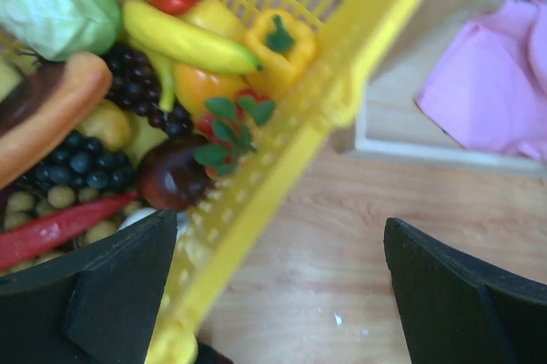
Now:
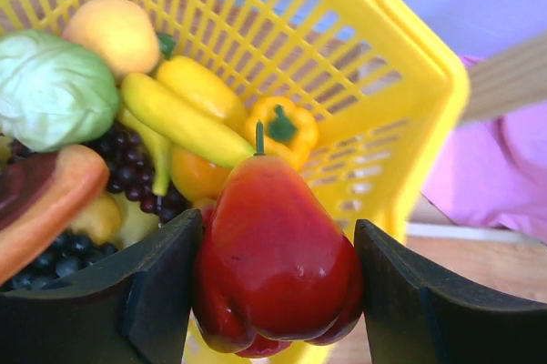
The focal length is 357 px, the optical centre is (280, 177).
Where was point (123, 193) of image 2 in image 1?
[133, 109]
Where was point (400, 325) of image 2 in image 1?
on the gripper
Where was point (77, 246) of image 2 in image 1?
[89, 146]
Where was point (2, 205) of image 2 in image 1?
[23, 107]
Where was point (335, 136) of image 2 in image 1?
[327, 43]
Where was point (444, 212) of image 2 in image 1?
[458, 140]
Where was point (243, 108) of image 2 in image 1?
[242, 28]
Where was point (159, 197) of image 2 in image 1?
[166, 113]
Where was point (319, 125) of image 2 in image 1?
[316, 36]
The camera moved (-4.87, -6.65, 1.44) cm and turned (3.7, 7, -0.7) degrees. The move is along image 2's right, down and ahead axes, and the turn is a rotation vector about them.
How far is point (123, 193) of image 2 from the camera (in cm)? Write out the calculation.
Same point in image 1: (133, 109)
Lens distortion: small
Without the rotation = (133, 109) rotated by (-3.7, -7, 0.7) degrees = (82, 127)
Parallax in y = 127 - 193 = -66 px
Pixels from centre = 127 - 177 = -50 px
Depth = (focal length * move down - pixels from centre * move ahead) / parallax = (357 * (-6.65) - (-50) * 1.44) / (-66) = (-2374.05 - (-72)) / (-66) = -2302.05 / (-66) = 34.9 cm
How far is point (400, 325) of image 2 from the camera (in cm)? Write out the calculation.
Same point in image 1: it moves with the camera, so can't triangulate
Estimated depth: about 9.0 cm
